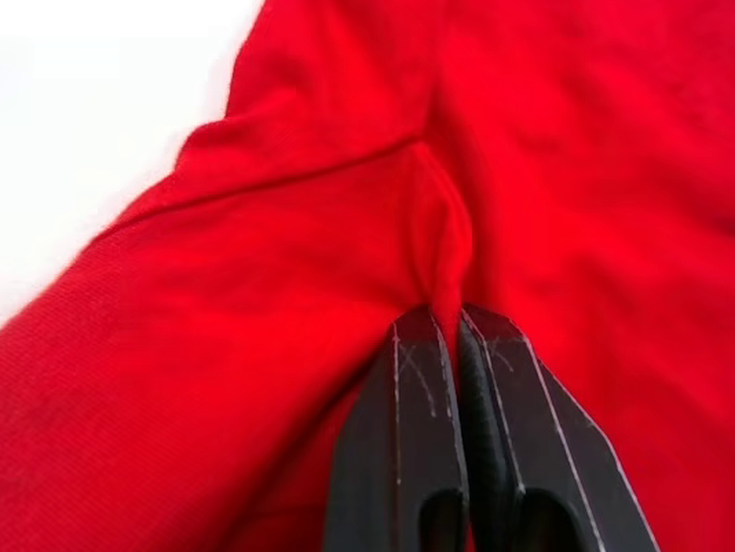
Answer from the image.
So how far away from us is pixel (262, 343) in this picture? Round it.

around 4 in

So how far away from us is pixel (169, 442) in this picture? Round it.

around 3 in

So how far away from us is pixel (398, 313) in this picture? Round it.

around 4 in

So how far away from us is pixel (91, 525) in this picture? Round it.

around 3 in

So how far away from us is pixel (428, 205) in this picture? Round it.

around 4 in

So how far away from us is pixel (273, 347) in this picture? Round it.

around 4 in

